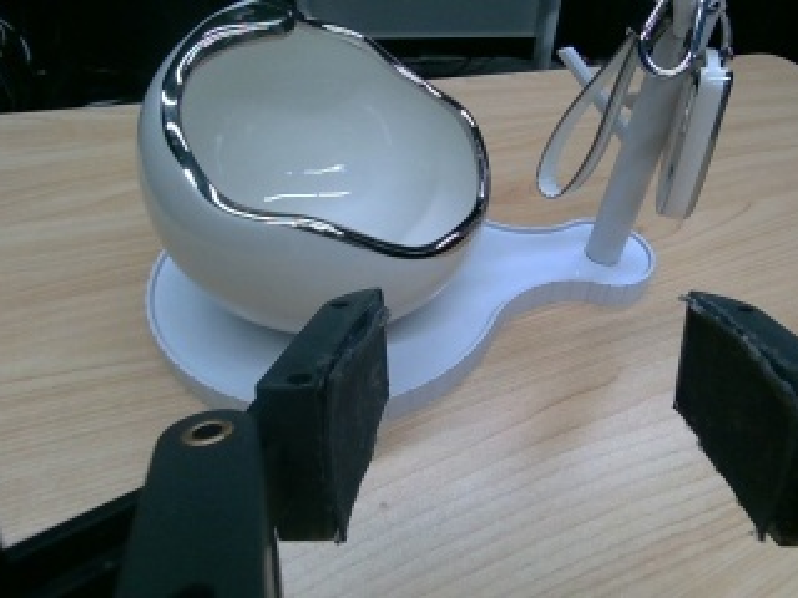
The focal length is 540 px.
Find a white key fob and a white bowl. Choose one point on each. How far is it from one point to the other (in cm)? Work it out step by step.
White key fob: pixel (692, 138), depth ≈ 20.7 cm
White bowl: pixel (315, 160), depth ≈ 26.0 cm
Offset in the image plane ≈ 16.1 cm
Depth offset = 26.0 - 20.7 = 5.3 cm
Distance = √(offset in the image plane² + depth offset²) = √(16.1² + 5.3²) = 16.9 cm
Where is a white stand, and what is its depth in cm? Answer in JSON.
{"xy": [527, 267], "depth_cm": 28.9}
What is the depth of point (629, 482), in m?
0.221
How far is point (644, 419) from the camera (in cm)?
24.3
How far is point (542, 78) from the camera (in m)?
0.499
